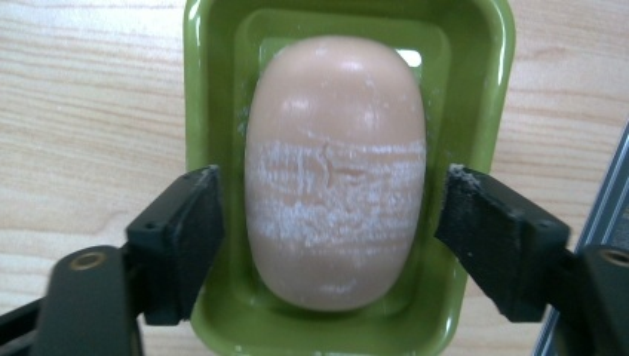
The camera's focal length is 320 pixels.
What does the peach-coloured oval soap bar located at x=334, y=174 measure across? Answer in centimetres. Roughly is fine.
5 cm
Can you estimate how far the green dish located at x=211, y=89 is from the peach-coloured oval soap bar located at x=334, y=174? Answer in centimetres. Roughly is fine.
5 cm
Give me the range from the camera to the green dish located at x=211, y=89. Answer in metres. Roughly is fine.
0.10 m
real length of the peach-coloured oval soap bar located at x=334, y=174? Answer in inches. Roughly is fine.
3 in
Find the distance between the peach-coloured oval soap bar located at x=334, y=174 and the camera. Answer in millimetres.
80 mm
